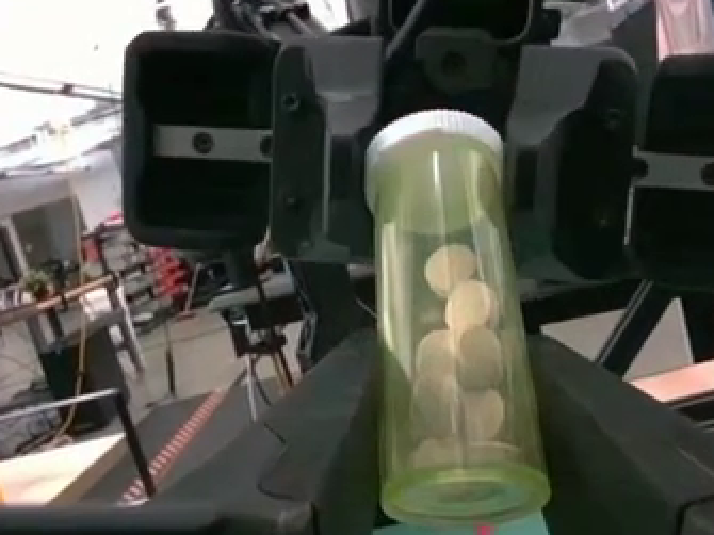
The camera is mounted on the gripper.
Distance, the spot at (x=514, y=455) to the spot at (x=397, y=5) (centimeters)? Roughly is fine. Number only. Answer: 15
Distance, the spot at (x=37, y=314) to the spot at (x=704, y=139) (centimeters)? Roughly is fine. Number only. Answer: 453
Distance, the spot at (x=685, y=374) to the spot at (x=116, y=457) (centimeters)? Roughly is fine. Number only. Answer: 51
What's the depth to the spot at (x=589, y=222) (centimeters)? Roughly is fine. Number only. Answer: 17
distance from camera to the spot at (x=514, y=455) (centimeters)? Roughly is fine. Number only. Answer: 9
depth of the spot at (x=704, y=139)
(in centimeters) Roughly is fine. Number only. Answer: 18
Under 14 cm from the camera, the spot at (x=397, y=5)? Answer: Nope
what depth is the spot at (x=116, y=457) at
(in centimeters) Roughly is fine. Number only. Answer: 49
